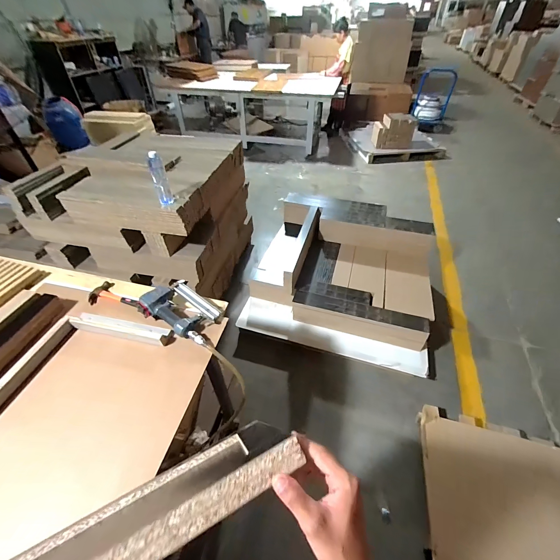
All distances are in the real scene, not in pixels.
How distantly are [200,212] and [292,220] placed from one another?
2.922 ft

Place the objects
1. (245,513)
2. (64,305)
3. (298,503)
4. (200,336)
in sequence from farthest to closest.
(245,513) → (64,305) → (200,336) → (298,503)

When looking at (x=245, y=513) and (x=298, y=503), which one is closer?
(x=298, y=503)

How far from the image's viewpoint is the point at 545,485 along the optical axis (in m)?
1.23

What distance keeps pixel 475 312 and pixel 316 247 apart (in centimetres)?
128.6

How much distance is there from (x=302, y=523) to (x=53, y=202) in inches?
72.59

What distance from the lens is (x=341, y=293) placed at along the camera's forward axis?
5.692 ft

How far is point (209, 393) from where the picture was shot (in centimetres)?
134.8

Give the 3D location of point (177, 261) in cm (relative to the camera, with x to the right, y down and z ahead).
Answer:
(-58.7, -10.4, 158.6)

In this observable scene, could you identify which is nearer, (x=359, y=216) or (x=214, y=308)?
(x=214, y=308)

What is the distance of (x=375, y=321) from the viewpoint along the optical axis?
5.137ft

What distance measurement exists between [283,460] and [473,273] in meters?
2.43

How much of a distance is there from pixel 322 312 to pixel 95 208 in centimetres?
132.5

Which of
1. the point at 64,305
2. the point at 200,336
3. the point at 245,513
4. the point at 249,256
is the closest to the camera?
the point at 200,336

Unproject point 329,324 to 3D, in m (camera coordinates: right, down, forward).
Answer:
(0.297, 0.269, 1.666)

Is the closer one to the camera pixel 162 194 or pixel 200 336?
pixel 200 336

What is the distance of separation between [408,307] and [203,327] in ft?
4.04

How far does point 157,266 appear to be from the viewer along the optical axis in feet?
5.21

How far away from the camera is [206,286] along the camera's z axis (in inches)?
66.43

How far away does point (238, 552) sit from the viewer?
1.07 m

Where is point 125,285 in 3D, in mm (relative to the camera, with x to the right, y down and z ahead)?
(-594, 20, 1065)

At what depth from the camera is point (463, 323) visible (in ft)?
6.04

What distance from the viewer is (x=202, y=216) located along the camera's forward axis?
1.57 m
